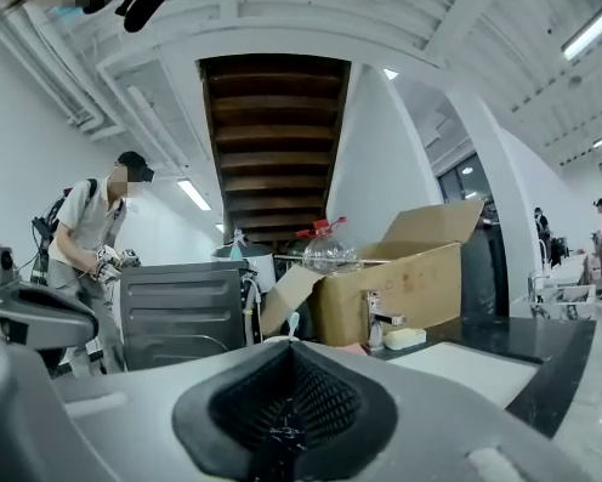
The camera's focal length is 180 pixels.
farther of the spot at pixel [272, 85] and the spot at pixel [193, 224]:
the spot at pixel [193, 224]
the spot at pixel [285, 165] distance from lens:
1.8 meters
the spot at pixel [311, 103] → the spot at pixel [285, 165] length:
0.6 meters
point-to-point distance the spot at pixel [142, 135]–the spot at pixel [272, 85]:
1.5 meters
the spot at pixel [193, 224] to the spot at pixel [279, 192] dist:
2.6 meters
